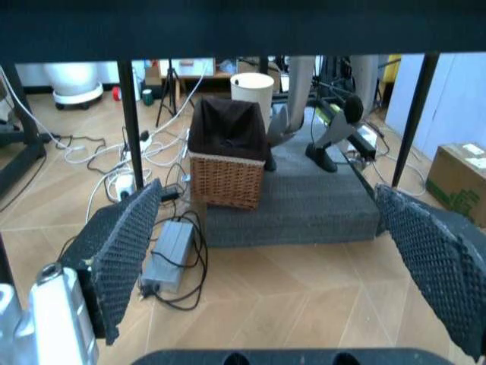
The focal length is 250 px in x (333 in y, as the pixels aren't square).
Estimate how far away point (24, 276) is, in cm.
97.6
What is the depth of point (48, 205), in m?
1.272
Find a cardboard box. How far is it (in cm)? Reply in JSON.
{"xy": [456, 180], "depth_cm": 123.8}
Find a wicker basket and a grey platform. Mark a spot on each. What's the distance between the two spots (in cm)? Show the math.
Wicker basket: at (223, 180), depth ~ 102.3 cm
Grey platform: at (309, 204), depth ~ 111.9 cm
Difference across the image ~ 39.2 cm
Depth difference = 111.9 - 102.3 = 9.6 cm
Straight-line distance = sqrt(difference across the image**2 + depth difference**2) = sqrt(39.2**2 + 9.6**2) = 40.4 cm
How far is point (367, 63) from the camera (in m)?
0.981
